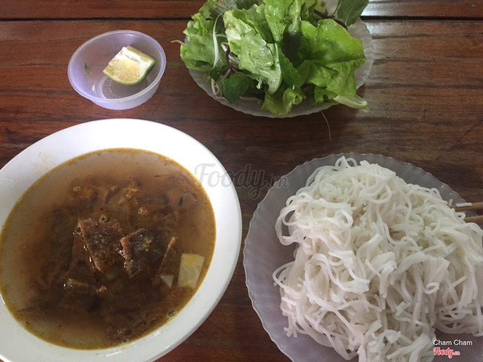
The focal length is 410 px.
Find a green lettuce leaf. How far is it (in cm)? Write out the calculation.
Pixel: (253, 52)
Edges: (224, 12), (278, 86)
Size in the image = √((278 - 224)² + (86 - 12)²) = 92 px
Actual size ≈ 6.6 cm
Depth = focal length × actual size / size in the image = 410 × 6.6 / 92 = 29.4 cm
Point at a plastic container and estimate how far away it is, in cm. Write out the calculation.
Pixel: (99, 59)
Edges: (68, 76), (165, 63)
Size in the image = √((165 - 68)² + (76 - 63)²) = 98 px
Actual size ≈ 8.3 cm
Depth = focal length × actual size / size in the image = 410 × 8.3 / 98 = 34.7 cm
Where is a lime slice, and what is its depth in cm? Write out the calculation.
Pixel: (129, 66)
Edges: (102, 72), (153, 59)
Size in the image = √((153 - 102)² + (72 - 59)²) = 53 px
Actual size ≈ 4.3 cm
Depth = focal length × actual size / size in the image = 410 × 4.3 / 53 = 33.3 cm
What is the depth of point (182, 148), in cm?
27.9
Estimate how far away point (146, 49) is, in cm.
35.5
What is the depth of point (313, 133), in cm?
31.6
